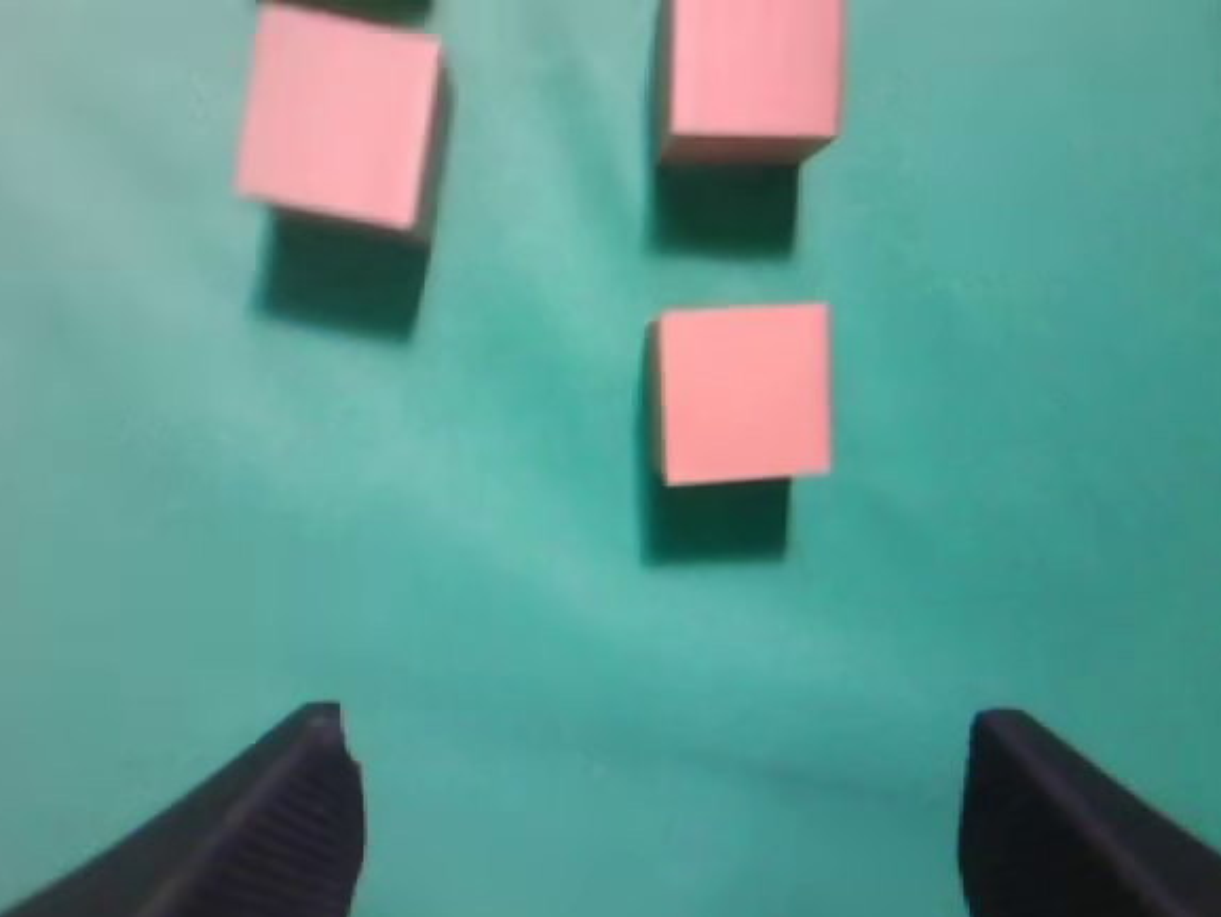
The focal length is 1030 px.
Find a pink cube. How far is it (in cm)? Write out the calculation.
Pixel: (738, 375)
Edges: (654, 399), (831, 389)
Size in pixels = √((831 - 654)² + (399 - 389)²) = 177 px
Real size ≈ 3.2 cm
Depth = focal length · real size / size in pixels = 1030 · 3.2 / 177 = 18.6 cm
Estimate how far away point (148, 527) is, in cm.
20.4
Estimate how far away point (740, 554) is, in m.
0.218
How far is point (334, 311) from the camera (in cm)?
20.4
